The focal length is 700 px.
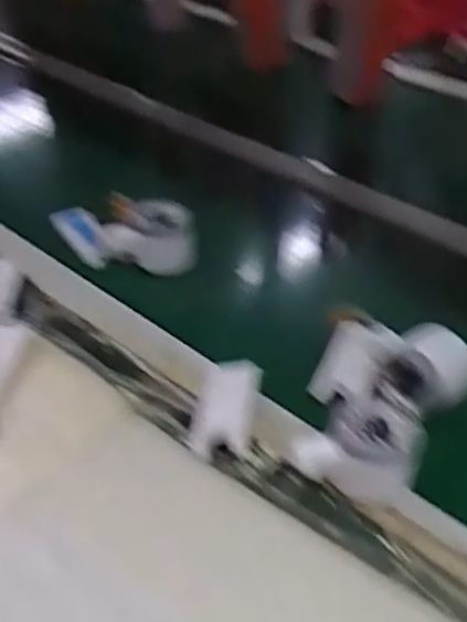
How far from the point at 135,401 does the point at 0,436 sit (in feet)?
0.362

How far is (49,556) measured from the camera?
44.7 centimetres

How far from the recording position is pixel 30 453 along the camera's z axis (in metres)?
0.502

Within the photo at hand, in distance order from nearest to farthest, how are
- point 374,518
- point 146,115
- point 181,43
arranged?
point 374,518, point 146,115, point 181,43

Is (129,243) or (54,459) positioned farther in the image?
(129,243)

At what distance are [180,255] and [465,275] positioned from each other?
413 mm

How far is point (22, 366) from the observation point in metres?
0.581

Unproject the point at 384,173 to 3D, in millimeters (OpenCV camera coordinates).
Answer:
(230, -200, 1147)

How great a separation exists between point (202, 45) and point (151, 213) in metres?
0.830

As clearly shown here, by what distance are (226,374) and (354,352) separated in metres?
0.104

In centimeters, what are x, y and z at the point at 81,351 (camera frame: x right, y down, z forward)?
(-13.4, 3.7, 61.3)

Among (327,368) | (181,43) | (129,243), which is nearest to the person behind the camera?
(327,368)

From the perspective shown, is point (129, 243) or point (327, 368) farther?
point (129, 243)

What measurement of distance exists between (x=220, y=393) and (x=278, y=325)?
0.563m

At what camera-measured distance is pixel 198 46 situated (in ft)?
4.785

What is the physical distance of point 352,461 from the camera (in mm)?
470

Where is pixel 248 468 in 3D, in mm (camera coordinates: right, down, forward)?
(11, 116, 503)

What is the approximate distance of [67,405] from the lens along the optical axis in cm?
54.3

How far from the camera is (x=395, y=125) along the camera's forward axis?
1.112 metres

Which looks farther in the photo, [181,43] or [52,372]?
[181,43]

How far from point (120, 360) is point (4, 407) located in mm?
110

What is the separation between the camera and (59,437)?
20.27 inches

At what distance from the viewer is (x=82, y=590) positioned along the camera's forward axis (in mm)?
435
